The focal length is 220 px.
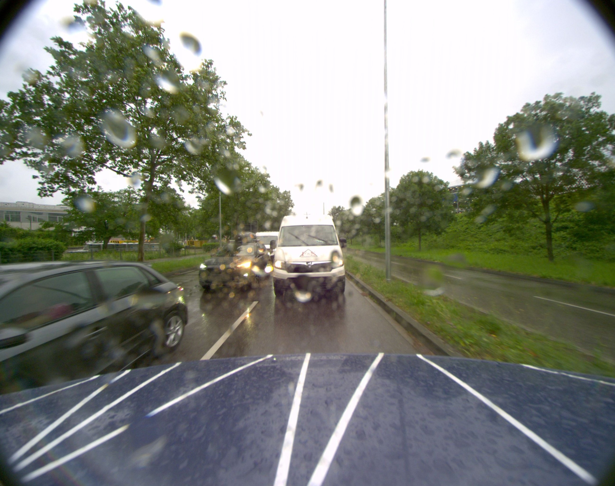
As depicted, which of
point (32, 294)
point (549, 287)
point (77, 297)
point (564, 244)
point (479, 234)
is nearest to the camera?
point (32, 294)

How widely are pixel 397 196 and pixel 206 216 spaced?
2295 centimetres

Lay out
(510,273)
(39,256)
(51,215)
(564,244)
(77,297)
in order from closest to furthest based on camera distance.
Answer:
1. (77,297)
2. (510,273)
3. (39,256)
4. (564,244)
5. (51,215)

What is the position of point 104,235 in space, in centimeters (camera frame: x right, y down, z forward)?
(-2366, -116, 2498)

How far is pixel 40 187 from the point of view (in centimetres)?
971

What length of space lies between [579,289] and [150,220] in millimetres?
23586

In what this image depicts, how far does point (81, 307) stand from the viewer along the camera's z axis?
2057 millimetres

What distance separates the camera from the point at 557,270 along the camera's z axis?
9971 mm

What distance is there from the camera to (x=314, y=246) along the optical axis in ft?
20.9

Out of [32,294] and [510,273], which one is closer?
[32,294]

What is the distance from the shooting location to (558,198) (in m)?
10.7

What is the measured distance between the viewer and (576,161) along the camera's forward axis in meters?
9.52

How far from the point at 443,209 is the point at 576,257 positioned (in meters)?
12.4

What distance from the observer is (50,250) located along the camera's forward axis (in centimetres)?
1475

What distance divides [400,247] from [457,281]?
26347 millimetres

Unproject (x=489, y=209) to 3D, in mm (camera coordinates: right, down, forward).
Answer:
(11695, -2305, 13942)

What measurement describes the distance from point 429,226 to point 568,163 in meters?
14.6

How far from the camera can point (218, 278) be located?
6580 mm

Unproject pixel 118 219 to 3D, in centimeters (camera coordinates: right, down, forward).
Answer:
(-2253, -307, 2557)

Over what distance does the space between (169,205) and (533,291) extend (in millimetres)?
20271

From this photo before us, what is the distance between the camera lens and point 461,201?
1504 cm

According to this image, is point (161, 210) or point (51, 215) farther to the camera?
point (51, 215)

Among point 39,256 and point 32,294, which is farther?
point 39,256
